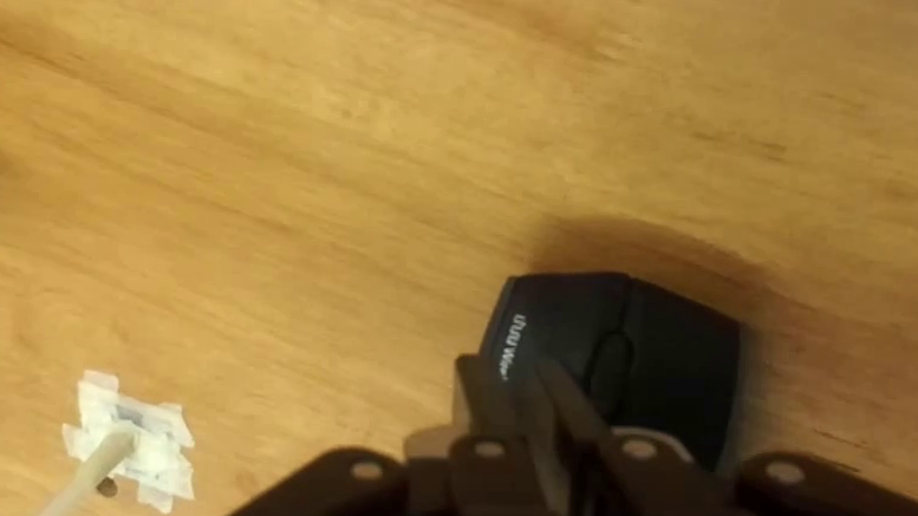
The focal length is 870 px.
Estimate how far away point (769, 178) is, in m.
0.186
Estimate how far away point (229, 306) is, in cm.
24.7
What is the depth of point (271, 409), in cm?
25.6
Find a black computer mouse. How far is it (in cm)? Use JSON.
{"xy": [642, 343], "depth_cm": 18.8}
